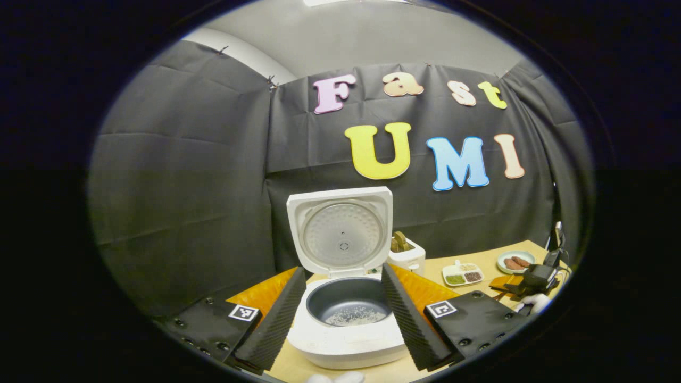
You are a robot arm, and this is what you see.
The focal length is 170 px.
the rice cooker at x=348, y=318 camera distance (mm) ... 354
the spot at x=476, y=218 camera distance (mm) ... 730
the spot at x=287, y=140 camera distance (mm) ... 1014
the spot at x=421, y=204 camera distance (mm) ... 826
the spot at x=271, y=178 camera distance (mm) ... 1014
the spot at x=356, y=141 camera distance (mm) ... 905
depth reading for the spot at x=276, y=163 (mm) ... 1009
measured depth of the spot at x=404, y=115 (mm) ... 836
